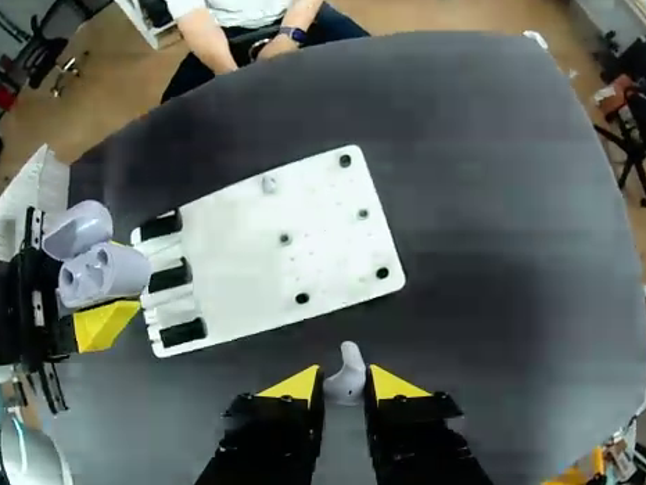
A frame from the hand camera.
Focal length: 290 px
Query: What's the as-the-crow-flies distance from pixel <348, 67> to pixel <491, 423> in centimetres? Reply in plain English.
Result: Approximately 46.6 cm.
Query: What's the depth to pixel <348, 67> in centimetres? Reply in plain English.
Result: The depth is 33.1 cm.
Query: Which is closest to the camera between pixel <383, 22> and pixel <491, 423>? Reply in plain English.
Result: Closer: pixel <491, 423>
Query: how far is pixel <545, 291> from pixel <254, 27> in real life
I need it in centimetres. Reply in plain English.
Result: approx 95.7 cm
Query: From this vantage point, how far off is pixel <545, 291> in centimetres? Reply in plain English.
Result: Close to 25.9 cm.
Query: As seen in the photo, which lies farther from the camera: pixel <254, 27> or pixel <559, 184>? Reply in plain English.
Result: The farther one is pixel <254, 27>.
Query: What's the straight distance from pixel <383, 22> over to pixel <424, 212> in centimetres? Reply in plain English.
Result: roughly 151.6 cm
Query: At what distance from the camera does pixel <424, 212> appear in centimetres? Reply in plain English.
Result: 28.8 cm from the camera.
